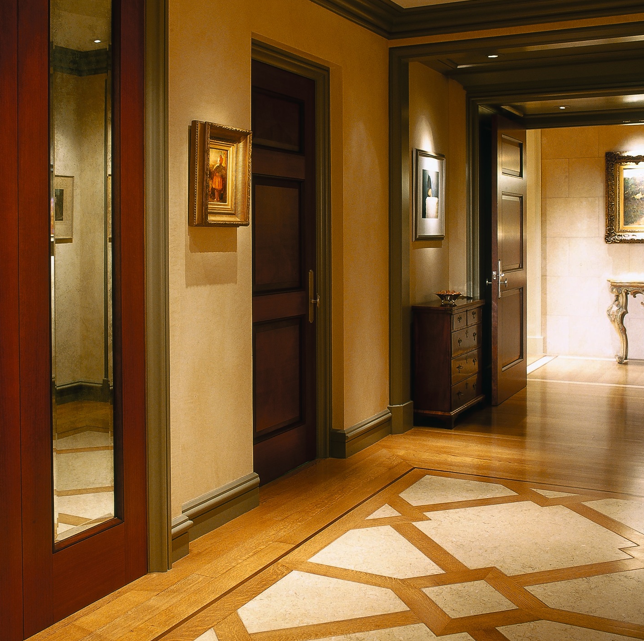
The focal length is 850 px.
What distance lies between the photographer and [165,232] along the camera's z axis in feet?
11.3

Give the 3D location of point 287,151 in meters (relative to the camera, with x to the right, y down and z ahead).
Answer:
(-0.20, -0.98, 4.84)

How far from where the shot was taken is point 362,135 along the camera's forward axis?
538 cm

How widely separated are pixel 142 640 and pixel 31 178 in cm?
160

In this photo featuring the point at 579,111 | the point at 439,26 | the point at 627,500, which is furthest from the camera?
the point at 579,111

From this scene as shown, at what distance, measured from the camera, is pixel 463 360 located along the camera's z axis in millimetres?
6264

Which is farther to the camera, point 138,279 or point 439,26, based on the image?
point 439,26

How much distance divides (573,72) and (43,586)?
5167mm

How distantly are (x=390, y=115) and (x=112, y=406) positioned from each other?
3.27 metres

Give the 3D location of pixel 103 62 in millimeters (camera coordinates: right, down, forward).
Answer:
(-826, -975, 3139)

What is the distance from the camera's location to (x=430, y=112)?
20.5 ft

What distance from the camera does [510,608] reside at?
3.23 metres

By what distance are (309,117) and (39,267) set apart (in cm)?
249

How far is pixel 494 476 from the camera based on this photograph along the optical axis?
4912 millimetres

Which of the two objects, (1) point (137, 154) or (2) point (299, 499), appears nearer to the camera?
(1) point (137, 154)

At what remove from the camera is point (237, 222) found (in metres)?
3.92

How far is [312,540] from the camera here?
3905mm

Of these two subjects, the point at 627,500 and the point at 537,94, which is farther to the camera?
the point at 537,94

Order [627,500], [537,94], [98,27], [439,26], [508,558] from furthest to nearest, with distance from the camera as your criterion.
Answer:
[537,94] → [439,26] → [627,500] → [508,558] → [98,27]

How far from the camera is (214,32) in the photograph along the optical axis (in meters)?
3.81

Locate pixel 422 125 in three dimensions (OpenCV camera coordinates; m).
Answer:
(0.73, -1.42, 6.10)

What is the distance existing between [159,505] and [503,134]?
4563 millimetres

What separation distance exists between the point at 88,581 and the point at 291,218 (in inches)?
94.1
